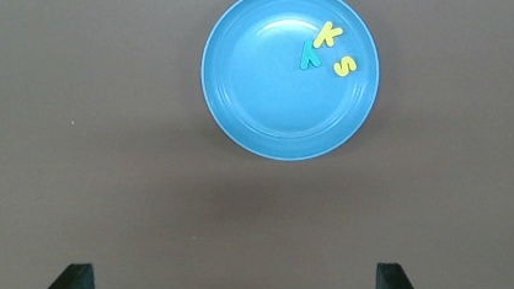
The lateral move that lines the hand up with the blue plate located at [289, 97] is 4 cm to the right.
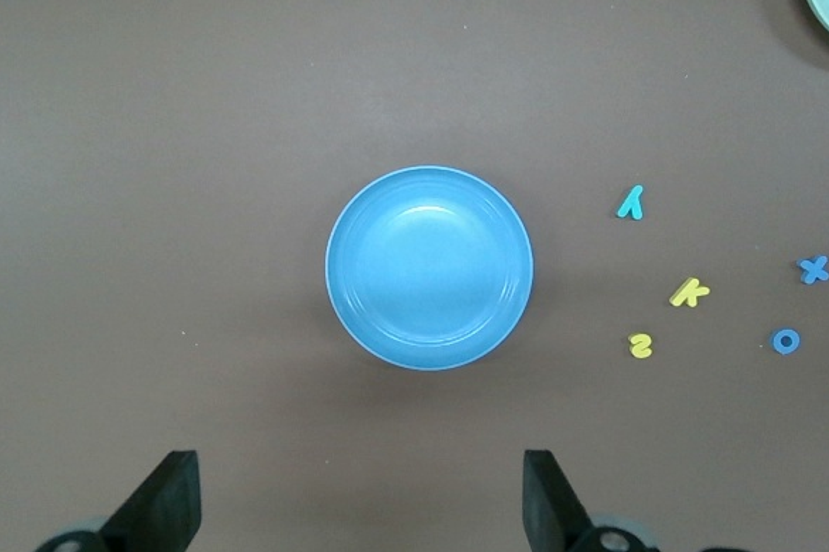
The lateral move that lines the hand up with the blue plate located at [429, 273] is 4 cm to the right.
